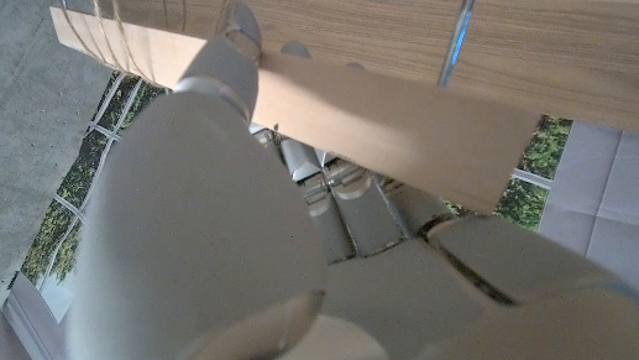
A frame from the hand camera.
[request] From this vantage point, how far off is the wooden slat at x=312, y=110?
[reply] 0.11 m
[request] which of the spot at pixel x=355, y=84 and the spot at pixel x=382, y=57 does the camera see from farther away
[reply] the spot at pixel x=382, y=57
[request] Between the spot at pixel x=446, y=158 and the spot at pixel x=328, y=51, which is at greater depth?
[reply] the spot at pixel x=328, y=51
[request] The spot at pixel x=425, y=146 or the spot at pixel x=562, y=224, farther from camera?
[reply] the spot at pixel x=562, y=224
